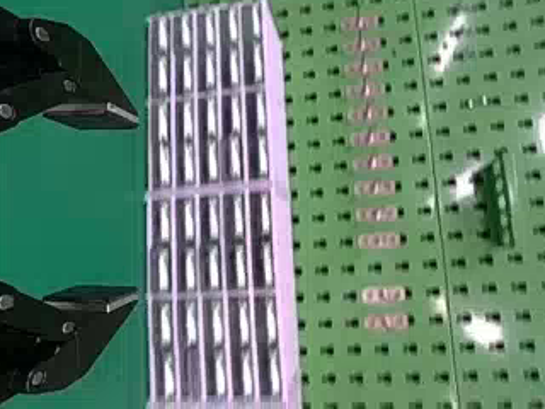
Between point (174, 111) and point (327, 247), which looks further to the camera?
point (327, 247)

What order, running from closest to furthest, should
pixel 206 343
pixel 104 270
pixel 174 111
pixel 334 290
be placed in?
pixel 104 270 → pixel 206 343 → pixel 174 111 → pixel 334 290

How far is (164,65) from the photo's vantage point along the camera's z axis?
0.646 m

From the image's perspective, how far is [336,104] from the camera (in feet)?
2.416

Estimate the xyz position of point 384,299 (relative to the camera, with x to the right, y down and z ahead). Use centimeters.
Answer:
(20.6, 17.5, 66.6)

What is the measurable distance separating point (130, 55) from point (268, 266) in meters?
0.416

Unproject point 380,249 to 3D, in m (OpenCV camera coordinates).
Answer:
(0.203, 0.085, 0.679)

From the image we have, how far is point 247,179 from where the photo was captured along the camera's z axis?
1.937 ft

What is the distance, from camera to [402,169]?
0.691 m

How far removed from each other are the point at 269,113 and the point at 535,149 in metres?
0.493

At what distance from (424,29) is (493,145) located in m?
0.270

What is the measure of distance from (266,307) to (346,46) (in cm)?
54.3

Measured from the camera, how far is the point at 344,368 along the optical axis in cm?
66.4

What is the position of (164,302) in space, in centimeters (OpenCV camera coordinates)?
(-17.0, 15.5, 59.1)

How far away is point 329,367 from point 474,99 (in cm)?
57.5

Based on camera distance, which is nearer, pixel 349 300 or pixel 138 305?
pixel 138 305

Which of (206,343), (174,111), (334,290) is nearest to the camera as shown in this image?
(206,343)

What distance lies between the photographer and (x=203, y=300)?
580mm

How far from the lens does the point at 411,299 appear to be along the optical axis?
2.149ft

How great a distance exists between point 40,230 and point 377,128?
1.890 feet

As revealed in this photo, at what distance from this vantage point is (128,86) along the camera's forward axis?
0.611 meters

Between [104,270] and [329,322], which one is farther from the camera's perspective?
[329,322]

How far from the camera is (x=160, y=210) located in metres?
0.613
